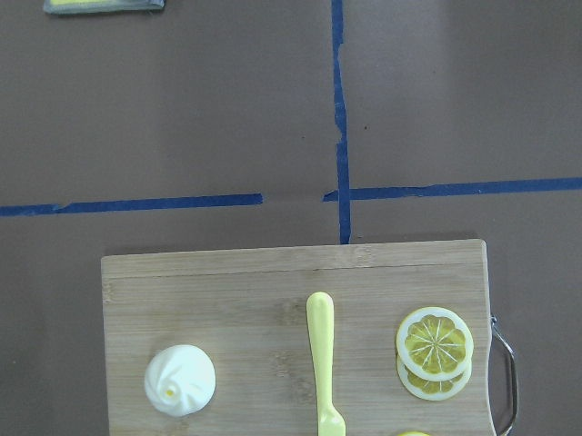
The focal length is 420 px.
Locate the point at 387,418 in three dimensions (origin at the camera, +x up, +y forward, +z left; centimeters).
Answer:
(-16.6, 34.5, -7.9)

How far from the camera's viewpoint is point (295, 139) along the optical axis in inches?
14.65

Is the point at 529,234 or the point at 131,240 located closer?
the point at 529,234

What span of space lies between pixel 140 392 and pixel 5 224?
0.21 m

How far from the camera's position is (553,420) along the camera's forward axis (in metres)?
0.35

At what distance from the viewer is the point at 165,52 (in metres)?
0.39

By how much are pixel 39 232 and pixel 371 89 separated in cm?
33.6

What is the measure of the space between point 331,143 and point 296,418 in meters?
0.24

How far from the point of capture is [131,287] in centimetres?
37.2

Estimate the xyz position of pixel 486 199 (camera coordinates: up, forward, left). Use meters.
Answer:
(0.015, 0.353, -0.164)

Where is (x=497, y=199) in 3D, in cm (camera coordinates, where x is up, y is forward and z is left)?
(1.4, 35.2, -17.2)

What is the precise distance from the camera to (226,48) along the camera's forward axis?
0.38 meters

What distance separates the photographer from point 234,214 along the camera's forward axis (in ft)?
1.24

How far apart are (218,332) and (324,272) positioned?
105mm

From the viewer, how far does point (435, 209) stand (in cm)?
35.8

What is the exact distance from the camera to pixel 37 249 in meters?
0.40

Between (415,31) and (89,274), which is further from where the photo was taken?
(89,274)

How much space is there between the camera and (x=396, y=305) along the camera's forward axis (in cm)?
34.5

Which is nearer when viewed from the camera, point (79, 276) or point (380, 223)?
point (380, 223)

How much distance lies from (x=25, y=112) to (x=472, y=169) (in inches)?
16.34

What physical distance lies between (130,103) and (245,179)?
0.13 meters
